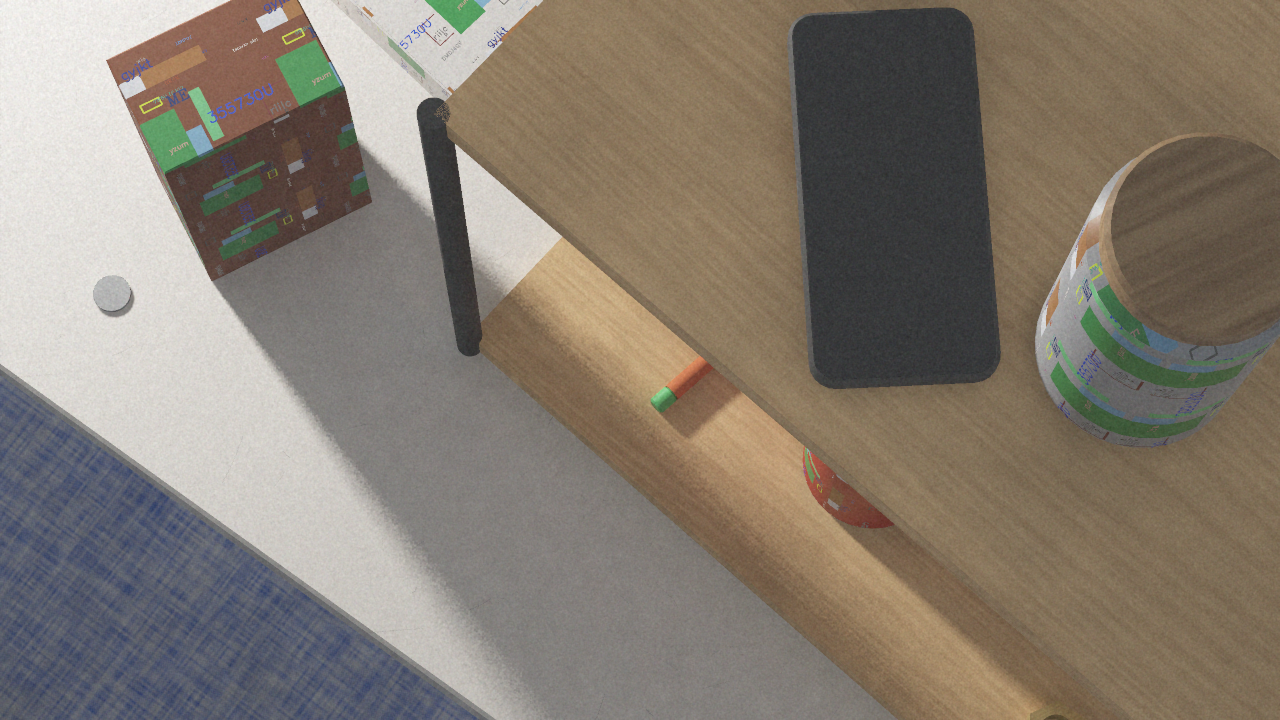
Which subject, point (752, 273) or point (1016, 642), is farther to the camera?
point (1016, 642)

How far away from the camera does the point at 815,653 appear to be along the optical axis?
1.45m

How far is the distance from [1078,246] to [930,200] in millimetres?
120

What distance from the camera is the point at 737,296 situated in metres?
1.15

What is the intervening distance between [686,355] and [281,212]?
0.678ft

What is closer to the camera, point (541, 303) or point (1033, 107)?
point (1033, 107)

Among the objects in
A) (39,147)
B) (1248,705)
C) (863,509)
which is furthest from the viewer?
(39,147)

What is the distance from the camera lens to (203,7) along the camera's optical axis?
1533mm

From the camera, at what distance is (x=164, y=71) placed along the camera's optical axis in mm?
1346

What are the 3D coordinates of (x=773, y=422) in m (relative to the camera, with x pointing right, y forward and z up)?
(0.064, 1.464, -0.030)

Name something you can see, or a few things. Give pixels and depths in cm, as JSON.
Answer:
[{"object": "coin", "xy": [112, 293], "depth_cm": 149.1}, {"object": "phone", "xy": [892, 199], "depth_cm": 115.0}]

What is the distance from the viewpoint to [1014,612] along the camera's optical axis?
1.12 metres

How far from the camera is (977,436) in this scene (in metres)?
1.14

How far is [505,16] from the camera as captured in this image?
1499 mm

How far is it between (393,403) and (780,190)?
0.38 meters

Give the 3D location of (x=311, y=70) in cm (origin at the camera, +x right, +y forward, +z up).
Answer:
(-14.6, 134.7, 12.8)

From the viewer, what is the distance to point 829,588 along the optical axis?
1.44m

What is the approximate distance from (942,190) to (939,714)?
36.2 centimetres
